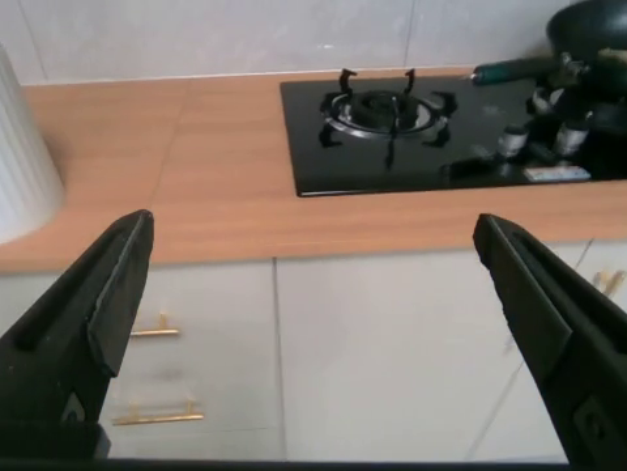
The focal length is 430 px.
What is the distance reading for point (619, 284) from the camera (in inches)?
22.12

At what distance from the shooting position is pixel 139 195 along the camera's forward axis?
540 millimetres

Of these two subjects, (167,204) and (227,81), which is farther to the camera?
(227,81)

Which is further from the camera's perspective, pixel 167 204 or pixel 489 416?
pixel 489 416

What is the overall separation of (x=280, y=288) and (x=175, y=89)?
529 millimetres

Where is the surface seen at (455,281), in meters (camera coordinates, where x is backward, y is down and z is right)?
(-0.526, 0.057, 0.172)

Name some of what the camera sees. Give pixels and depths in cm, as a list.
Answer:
- hob [457,123]: 68.3 cm

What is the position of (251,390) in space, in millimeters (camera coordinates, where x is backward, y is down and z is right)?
(-679, 252, -101)

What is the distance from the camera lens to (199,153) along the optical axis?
621mm

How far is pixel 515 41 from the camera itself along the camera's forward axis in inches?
35.56

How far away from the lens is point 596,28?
0.773 metres

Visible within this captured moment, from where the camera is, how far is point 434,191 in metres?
0.546

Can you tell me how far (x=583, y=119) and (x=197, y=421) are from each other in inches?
31.22

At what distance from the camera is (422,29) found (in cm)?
86.6

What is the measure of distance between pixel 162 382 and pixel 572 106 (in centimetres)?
77.5

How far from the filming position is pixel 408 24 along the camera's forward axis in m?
0.858

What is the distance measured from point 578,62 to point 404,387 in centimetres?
58.7
